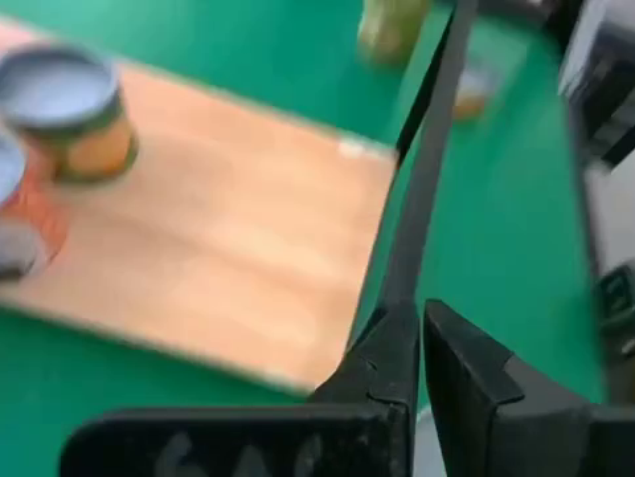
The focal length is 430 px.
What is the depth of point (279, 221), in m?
0.29
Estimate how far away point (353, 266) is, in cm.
28.6
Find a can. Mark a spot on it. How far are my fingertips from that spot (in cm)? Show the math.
Where the fingertips would meet: pixel (421, 317), depth ≈ 11.0 cm
Can: pixel (9, 223), depth ≈ 20.8 cm
Forward = object depth - fingertip depth = 20.8 - 11.0 = 9.8 cm
Right of the fingertips ≈ -19.3 cm
Down from the fingertips ≈ -2.8 cm
Total distance = √(forward² + right² + down²) = √(9.8² + (-19.3)² + (-2.8)²) = 21.8 cm
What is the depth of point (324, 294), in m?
0.27
